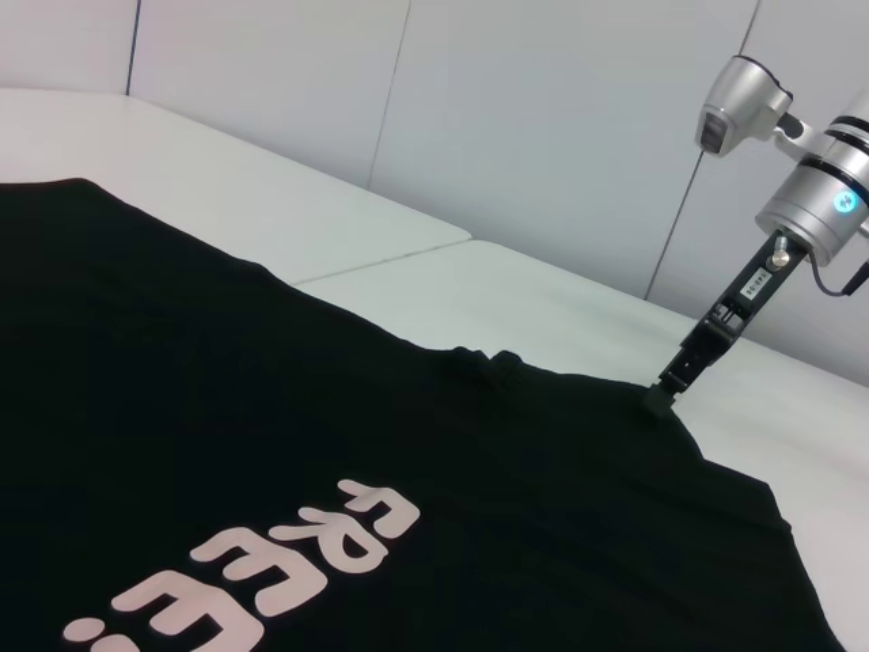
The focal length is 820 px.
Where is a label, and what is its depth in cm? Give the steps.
Pixel: (762, 275)
Endpoints: (746, 296), (766, 270)
Span in pixels = √((766 − 746)² + (296 − 270)²) = 33 px
Actual span ≈ 1.9 cm
Distance from the camera = focal length × actual span ÷ span in pixels = 820 × 1.9 ÷ 33 = 47.2 cm
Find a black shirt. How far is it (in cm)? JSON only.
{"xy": [498, 503], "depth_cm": 40.8}
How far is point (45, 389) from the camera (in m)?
0.405
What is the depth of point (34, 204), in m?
0.624
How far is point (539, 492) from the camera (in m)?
0.427
